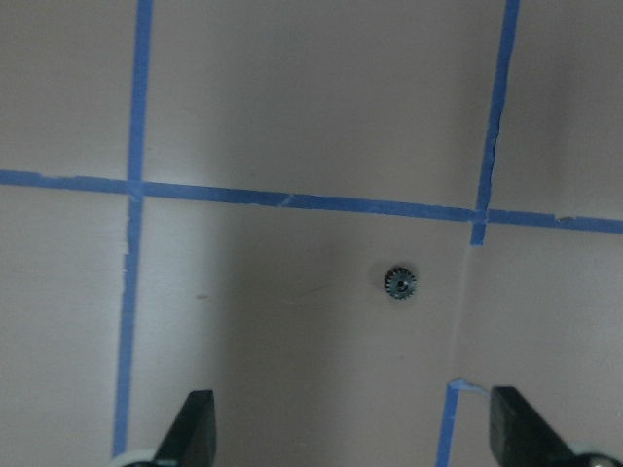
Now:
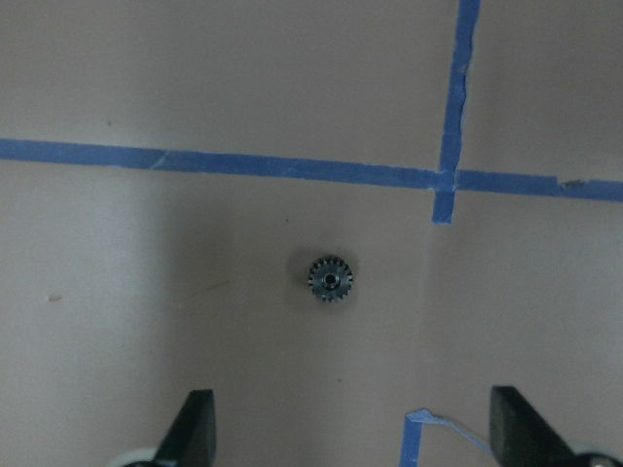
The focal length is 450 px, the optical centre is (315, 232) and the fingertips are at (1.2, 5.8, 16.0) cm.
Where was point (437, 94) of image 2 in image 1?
[475, 158]
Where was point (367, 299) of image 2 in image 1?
[424, 298]
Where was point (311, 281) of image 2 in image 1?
[388, 285]
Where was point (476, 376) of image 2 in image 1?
[499, 355]
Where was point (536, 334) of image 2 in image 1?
[541, 324]
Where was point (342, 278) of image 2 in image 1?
[409, 283]
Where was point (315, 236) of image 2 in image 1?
[390, 254]
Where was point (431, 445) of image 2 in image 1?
[465, 406]
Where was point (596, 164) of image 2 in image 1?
[581, 206]
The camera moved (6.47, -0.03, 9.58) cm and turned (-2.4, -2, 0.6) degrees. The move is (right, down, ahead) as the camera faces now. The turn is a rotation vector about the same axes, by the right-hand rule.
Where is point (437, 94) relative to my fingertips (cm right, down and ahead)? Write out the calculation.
Match in image 1: (475, 158)
Lens distortion: small
Corrected for the turn = (475, 158) rotated by (2.4, 2, -0.6) degrees = (493, 136)
Disparity in x = 493 - 437 = 56 px
Pixels from centre = 493 - 315 = 178 px
Depth = (focal length * move right - pixels from centre * move ahead) / disparity = (450 * 6.47 - 178 * 9.58) / 56 = (2911.5 - 1705.24) / 56 = 1206.26 / 56 = 21.5 cm
Right of the camera = (x - centre x) * depth / focal length = (437 - 315) * 21.5 / 450 = 5.8 cm
Down from the camera = (y - centre y) * depth / focal length = (94 - 232) * 21.5 / 450 = -6.6 cm
From the fingertips = (right, down, depth) - fingertips = (5.8, -6.6, 21.5) - (1.2, 5.8, 16.0) = (4.6, -12.4, 5.5) cm
Is that point where the fingertips would close? no
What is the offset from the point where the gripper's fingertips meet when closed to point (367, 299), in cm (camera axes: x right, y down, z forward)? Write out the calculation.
Match in image 1: (424, 298)
Lens distortion: small
Corrected for the turn = (424, 298) rotated by (2.4, 2, -0.6) degrees = (441, 278)
Disparity in x = 441 - 367 = 74 px
Pixels from centre = 441 - 315 = 126 px
Depth = (focal length * move right - pixels from centre * move ahead) / disparity = (450 * 6.47 - 126 * 9.58) / 74 = (2911.5 - 1207.08) / 74 = 1704.42 / 74 = 23.0 cm
Right of the camera = (x - centre x) * depth / focal length = (367 - 315) * 23.0 / 450 = 2.7 cm
Down from the camera = (y - centre y) * depth / focal length = (299 - 232) * 23.0 / 450 = 3.4 cm
From the fingertips = (right, down, depth) - fingertips = (2.7, 3.4, 23.0) - (1.2, 5.8, 16.0) = (1.5, -2.4, 7.0) cm
Is that point where the fingertips would close? no
